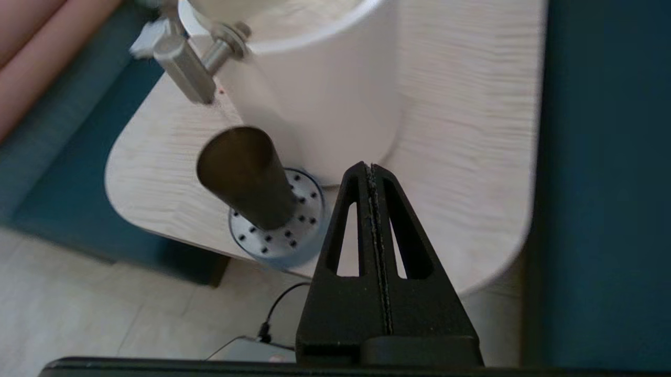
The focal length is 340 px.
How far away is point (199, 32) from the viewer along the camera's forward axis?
27.8 cm

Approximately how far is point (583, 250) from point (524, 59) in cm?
40.3

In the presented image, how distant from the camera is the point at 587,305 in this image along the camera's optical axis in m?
0.605

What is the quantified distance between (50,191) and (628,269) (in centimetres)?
147.4

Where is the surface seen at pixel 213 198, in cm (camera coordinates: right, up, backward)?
(-18.0, -1.2, -48.6)

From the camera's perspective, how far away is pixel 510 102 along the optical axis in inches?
18.69

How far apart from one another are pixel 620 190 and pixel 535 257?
0.220 meters

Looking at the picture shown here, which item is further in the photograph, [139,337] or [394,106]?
[139,337]

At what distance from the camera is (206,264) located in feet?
3.364

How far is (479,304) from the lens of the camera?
99.2cm

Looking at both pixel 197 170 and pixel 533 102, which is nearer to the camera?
pixel 197 170

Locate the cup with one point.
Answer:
(245, 175)

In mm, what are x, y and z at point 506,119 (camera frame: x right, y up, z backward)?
(236, 99, -463)

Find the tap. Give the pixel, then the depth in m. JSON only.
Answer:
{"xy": [184, 66], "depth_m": 0.238}

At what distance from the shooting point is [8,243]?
1.516m

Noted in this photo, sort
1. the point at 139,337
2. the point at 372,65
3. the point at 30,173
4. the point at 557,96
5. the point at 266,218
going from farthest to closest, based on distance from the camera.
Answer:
1. the point at 139,337
2. the point at 30,173
3. the point at 557,96
4. the point at 266,218
5. the point at 372,65

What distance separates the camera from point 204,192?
1.619 ft

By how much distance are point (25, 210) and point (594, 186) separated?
151.2 centimetres

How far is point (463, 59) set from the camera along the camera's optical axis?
527mm
